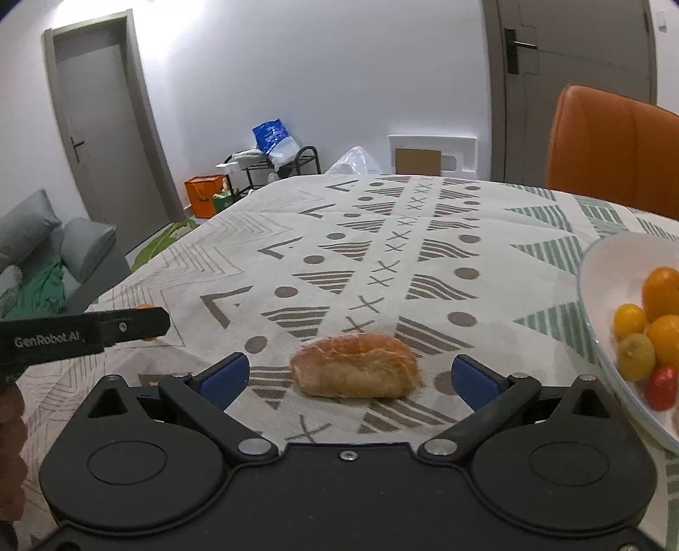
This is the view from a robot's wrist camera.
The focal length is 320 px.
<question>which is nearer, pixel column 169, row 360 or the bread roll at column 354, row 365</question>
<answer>bread roll at column 354, row 365</answer>
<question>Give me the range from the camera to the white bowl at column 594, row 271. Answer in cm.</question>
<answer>16</answer>
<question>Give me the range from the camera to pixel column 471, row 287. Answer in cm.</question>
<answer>21</answer>
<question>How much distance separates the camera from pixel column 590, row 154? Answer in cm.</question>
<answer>42</answer>
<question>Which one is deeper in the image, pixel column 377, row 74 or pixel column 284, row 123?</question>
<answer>pixel column 284, row 123</answer>
